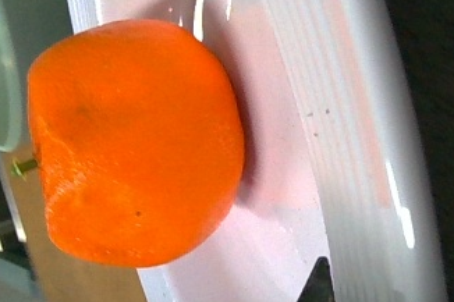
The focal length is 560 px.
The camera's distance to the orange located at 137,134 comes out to 140 mm.
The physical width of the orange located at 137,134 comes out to 54 mm.
